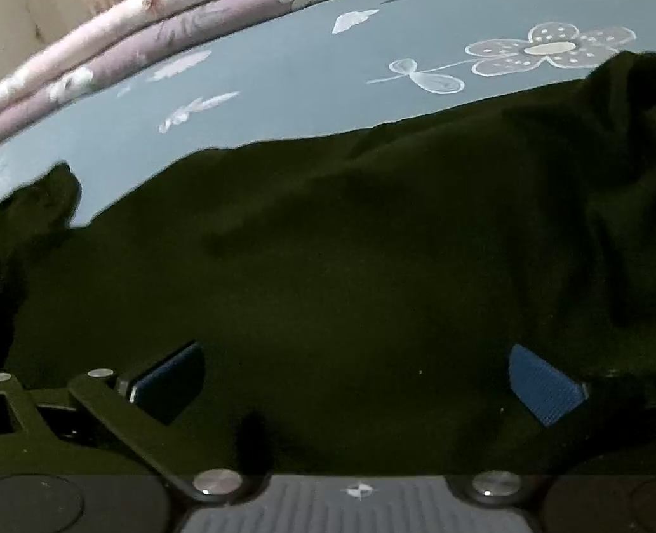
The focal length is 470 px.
The distance from the camera to point <103, 305> is 25.7 centimetres.
From the lens, point <206, 14> is about 100.6 centimetres away.
The distance from point <428, 283> to point <206, 14> is 108.3 centimetres.
Seen from the camera, point <47, 38> lies at a depth of 232.2 centimetres.
Point <45, 27> is at a depth of 229.3 centimetres.
Weighing point <588, 222> against point <223, 73> for camera distance, the nearer is point <588, 222>.
Measured from the camera, point <428, 283> is 17.9 centimetres away.
